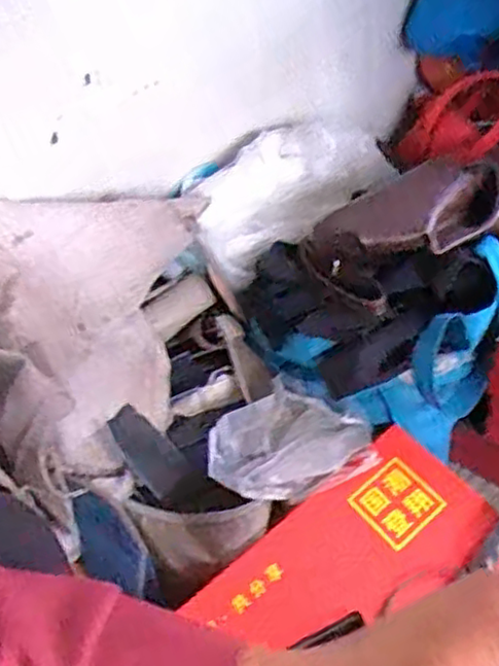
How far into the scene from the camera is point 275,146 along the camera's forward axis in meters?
0.698

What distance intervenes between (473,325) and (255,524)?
24.9 cm

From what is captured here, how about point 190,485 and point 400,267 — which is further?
point 190,485

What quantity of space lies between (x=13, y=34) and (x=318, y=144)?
0.318 meters

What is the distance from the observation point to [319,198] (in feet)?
2.197

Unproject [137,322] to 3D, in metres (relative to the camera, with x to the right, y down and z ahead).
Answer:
(-0.105, -0.011, 0.662)

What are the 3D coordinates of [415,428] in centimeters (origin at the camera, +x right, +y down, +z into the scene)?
(15.4, 8.8, 64.1)

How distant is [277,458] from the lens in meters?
0.602

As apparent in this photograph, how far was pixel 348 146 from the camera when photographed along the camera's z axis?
26.47 inches

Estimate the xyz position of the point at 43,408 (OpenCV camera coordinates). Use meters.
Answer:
(-0.148, 0.053, 0.517)

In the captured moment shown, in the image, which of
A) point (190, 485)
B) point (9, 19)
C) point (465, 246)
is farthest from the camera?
point (190, 485)

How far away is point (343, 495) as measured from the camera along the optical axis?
593 millimetres

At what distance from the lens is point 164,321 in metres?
0.693

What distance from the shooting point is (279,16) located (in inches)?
27.65

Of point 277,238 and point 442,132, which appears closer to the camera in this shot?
point 277,238

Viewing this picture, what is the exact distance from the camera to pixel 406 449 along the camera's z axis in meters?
0.626

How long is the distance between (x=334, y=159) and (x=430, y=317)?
20.1cm

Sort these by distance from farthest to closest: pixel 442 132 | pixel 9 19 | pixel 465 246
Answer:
pixel 442 132 > pixel 465 246 > pixel 9 19

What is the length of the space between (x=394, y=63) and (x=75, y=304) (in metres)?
0.485

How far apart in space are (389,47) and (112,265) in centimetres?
43.9

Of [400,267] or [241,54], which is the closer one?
[400,267]

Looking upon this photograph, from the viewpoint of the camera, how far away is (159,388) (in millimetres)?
643

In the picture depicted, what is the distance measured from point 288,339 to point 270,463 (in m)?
0.113
